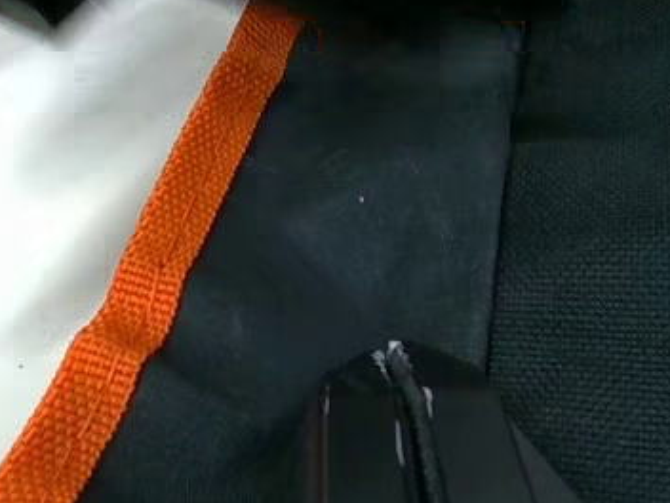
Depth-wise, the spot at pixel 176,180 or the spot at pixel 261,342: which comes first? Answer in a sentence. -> The spot at pixel 261,342 is nearer.
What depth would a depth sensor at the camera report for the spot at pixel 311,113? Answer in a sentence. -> Its depth is about 13.7 cm.
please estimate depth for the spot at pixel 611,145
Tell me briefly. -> Around 11.8 cm.
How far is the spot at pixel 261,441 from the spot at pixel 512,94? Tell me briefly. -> 7.2 cm or so.
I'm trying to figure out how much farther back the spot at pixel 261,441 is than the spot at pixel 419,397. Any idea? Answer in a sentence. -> My estimate is 2.1 cm.
